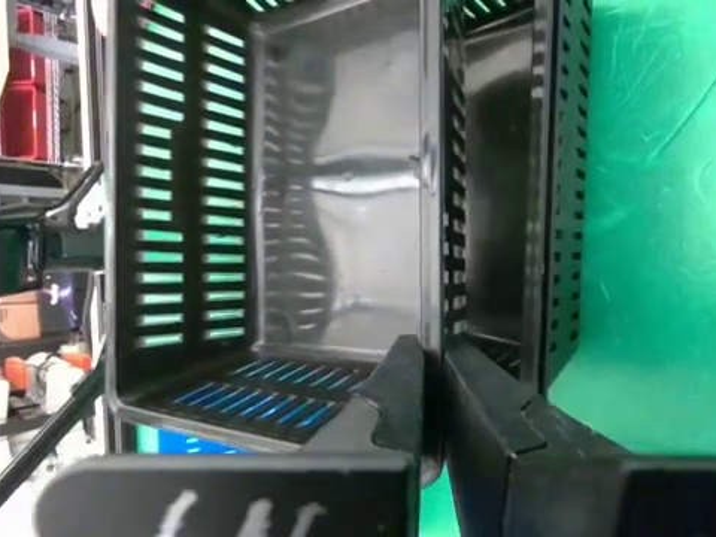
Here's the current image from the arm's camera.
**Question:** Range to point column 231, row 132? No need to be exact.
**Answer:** Approximately 196 millimetres

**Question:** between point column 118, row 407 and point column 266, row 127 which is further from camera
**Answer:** Point column 266, row 127

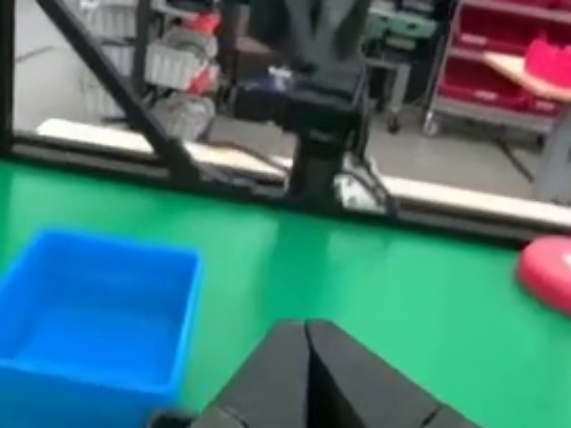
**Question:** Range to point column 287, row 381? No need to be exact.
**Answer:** Approximately 81 millimetres

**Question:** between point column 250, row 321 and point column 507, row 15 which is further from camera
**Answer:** Point column 507, row 15

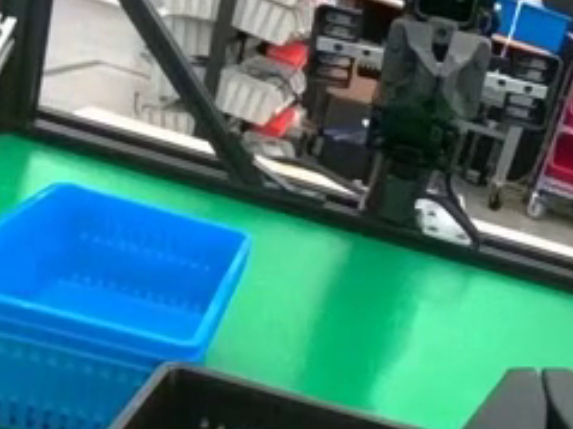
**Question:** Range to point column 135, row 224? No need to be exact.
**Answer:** Approximately 488 millimetres

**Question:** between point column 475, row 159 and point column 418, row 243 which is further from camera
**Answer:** Point column 475, row 159

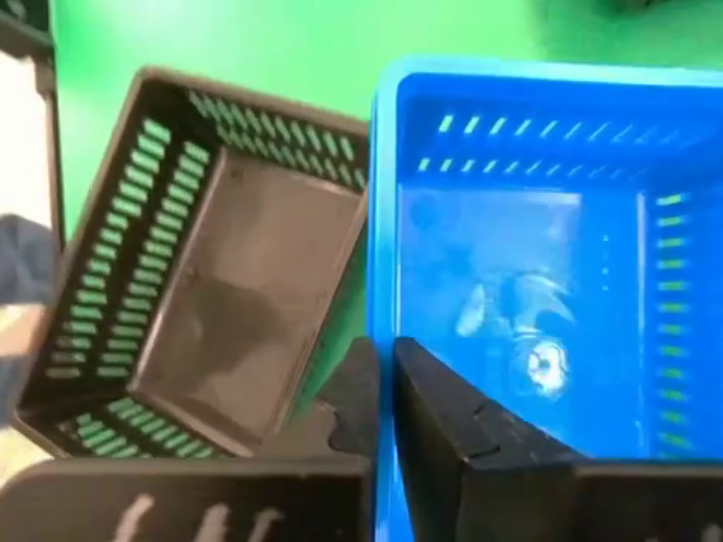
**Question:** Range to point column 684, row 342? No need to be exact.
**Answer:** Approximately 173 millimetres

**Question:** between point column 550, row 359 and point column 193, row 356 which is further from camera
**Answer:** Point column 193, row 356

